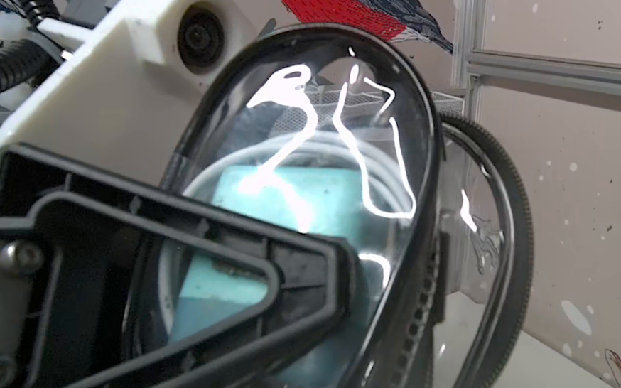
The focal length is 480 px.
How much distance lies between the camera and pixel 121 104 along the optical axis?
0.539 feet

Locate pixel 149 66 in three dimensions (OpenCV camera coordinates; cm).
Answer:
(-4.6, -3.6, 16.6)

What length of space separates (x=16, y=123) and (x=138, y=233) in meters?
0.047

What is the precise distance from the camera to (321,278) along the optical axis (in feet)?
0.339

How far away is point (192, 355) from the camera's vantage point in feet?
0.355

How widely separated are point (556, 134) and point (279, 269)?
0.715m

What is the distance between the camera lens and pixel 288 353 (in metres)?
0.101

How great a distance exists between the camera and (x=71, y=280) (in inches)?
4.74

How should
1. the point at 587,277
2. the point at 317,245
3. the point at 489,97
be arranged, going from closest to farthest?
the point at 317,245 < the point at 587,277 < the point at 489,97

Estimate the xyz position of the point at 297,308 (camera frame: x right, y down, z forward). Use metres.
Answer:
(-0.002, 0.023, 0.105)

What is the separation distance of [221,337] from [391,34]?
713 mm

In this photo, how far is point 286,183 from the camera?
0.121m

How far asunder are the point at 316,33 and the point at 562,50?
0.668 m

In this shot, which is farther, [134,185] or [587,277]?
[587,277]

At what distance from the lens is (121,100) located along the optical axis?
6.46 inches

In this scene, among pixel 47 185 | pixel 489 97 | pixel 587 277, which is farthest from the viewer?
pixel 489 97

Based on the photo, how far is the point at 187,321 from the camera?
118mm

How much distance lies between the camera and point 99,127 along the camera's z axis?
16.1 cm

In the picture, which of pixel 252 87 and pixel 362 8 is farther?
pixel 362 8

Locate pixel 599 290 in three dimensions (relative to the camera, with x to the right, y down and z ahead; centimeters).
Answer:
(44.7, 14.0, 65.8)

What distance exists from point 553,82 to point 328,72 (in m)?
0.632

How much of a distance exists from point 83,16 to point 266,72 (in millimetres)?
68

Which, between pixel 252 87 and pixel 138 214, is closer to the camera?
pixel 138 214
